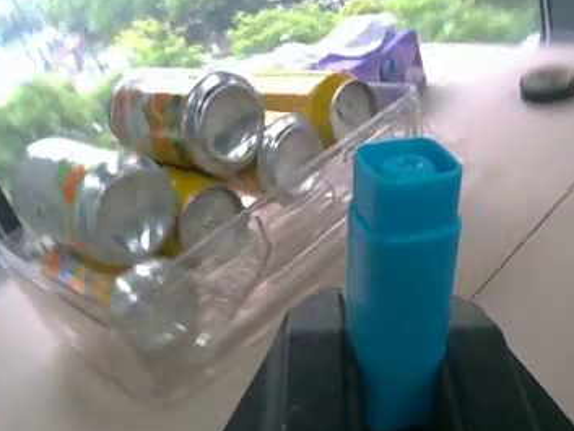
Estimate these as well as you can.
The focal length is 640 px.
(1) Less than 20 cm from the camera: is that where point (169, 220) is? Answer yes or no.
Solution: No
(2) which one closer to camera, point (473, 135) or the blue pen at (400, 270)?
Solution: The blue pen at (400, 270)
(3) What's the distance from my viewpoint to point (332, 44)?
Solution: ~62.6 cm
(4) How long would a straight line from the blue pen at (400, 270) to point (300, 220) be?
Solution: ~35.6 cm
